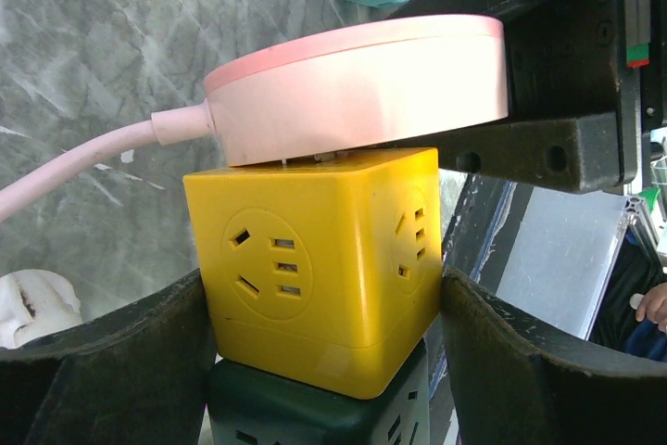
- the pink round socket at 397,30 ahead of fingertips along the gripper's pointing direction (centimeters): 2
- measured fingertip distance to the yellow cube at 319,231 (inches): 2
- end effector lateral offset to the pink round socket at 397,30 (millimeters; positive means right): +17
